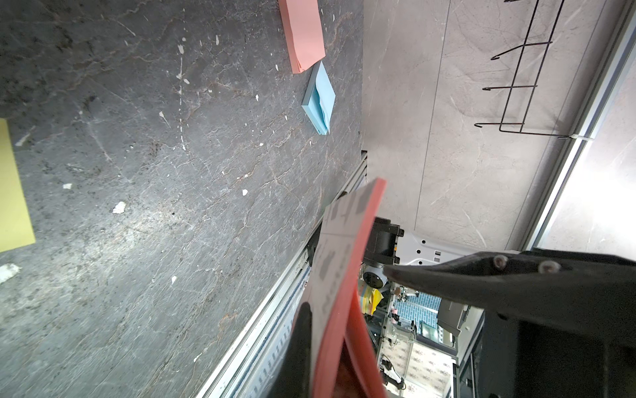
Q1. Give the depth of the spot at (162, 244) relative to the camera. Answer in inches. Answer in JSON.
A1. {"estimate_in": 6.7}

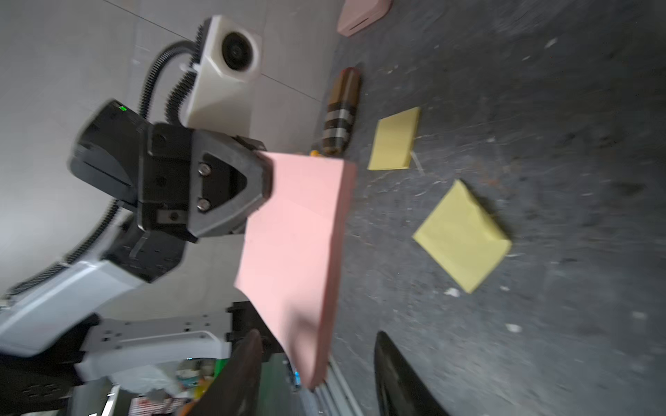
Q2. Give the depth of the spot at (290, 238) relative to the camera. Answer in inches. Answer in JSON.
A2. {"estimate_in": 3.9}

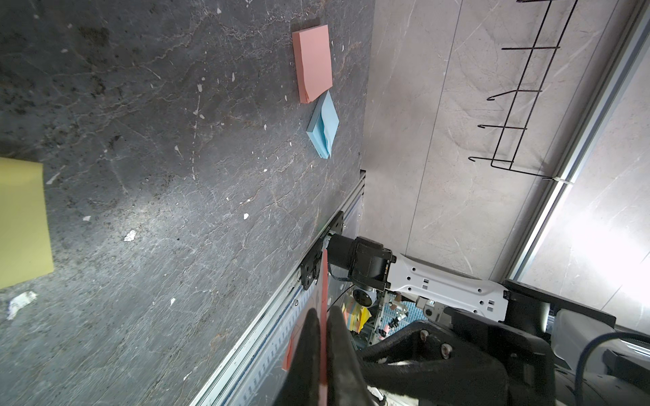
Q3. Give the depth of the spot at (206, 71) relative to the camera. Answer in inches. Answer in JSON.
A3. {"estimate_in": 7.0}

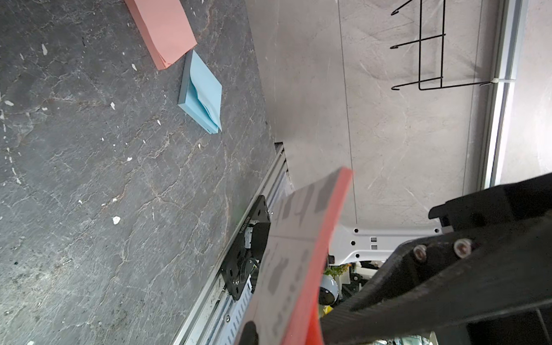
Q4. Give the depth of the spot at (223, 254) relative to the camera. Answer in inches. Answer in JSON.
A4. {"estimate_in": 16.4}

